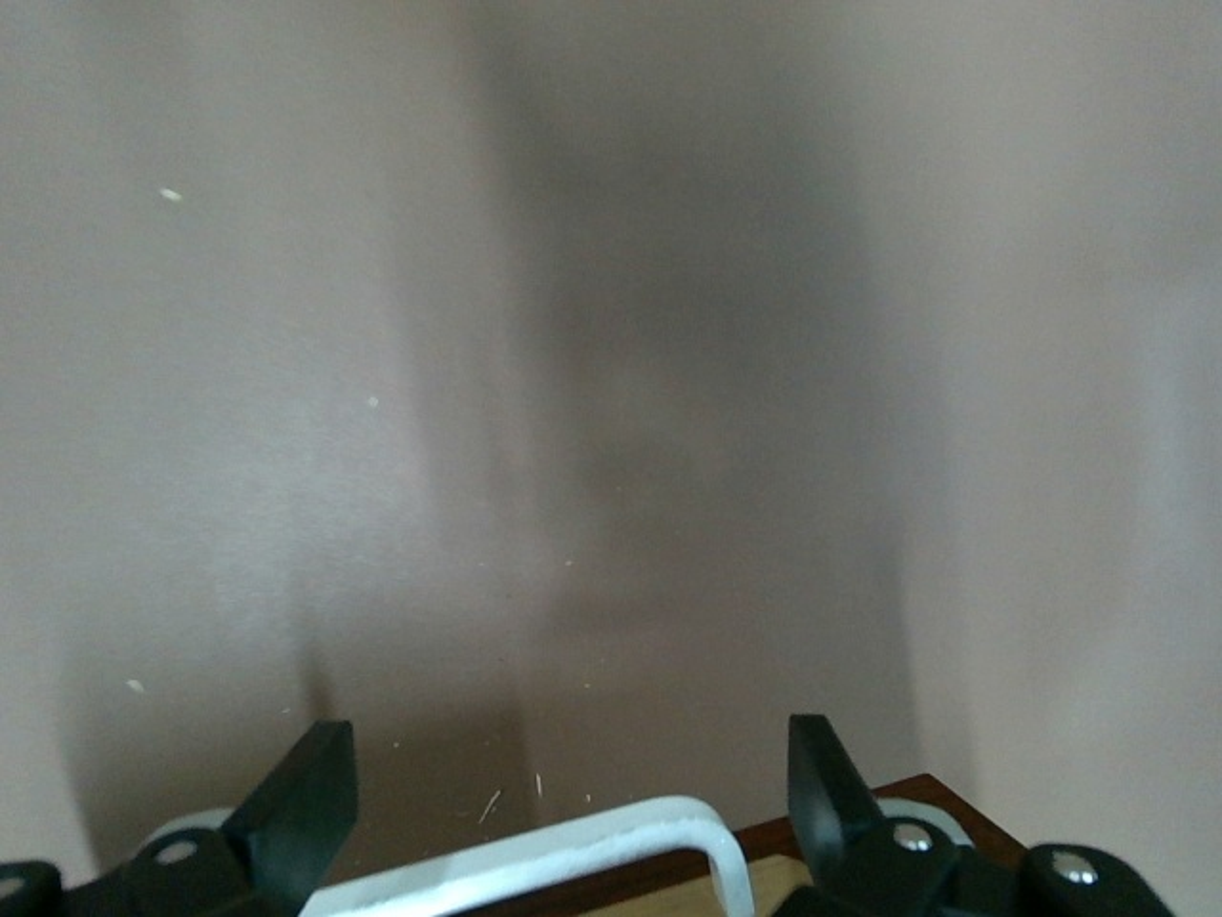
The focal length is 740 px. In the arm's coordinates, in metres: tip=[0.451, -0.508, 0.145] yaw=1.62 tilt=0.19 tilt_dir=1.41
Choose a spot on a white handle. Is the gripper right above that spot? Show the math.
White handle: pixel (485, 874)
Where the gripper would land: (525, 568)
Gap right in the picture ~ -0.021 m
Gap up in the picture ~ -0.034 m
Picture right, in the arm's axes = (cos(yaw), sin(yaw)) = (cos(1.62), sin(1.62)) = (-0.049, 0.999)
Picture up, in the arm's axes = (-sin(yaw), cos(yaw)) = (-0.999, -0.049)
Move = gap right * picture right + gap up * picture up = -0.021 * (-0.049, 0.999) + (-0.034) * (-0.999, -0.049) = (0.035, -0.019) m
Goal = tip + move = (0.451, -0.508) + (0.035, -0.019) = (0.486, -0.527) m
Length of the move = sqrt(0.035**2 + (-0.019)**2) = 0.040 m
Lined up (within 0.02 m)? 0.040 >= 0.02, so no
